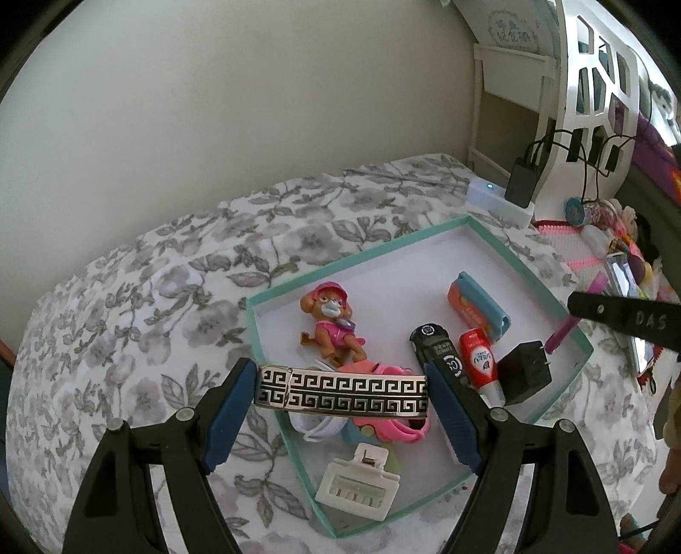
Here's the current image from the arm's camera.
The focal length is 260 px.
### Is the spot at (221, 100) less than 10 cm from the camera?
no

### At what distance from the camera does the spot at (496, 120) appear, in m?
0.409 m.

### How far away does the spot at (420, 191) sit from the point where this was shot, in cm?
Estimated at 39.4 cm.

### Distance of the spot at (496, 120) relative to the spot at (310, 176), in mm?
It comes to 442 mm.

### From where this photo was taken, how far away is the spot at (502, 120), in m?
About 0.395 m.

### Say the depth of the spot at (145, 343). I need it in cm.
The spot at (145, 343) sits about 26.6 cm away.

